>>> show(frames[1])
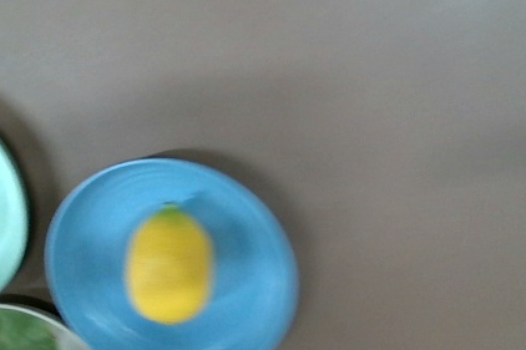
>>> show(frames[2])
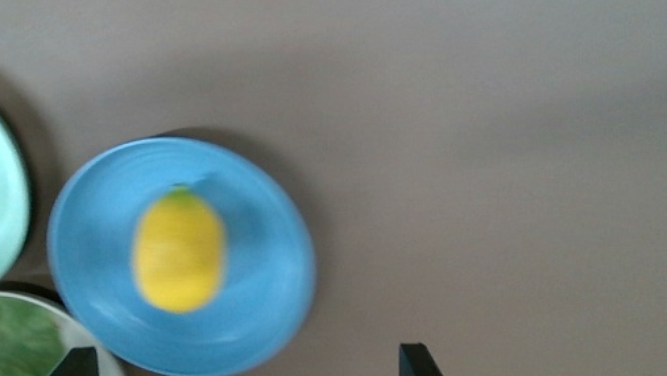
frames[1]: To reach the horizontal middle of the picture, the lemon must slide right.
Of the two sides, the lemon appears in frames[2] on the left.
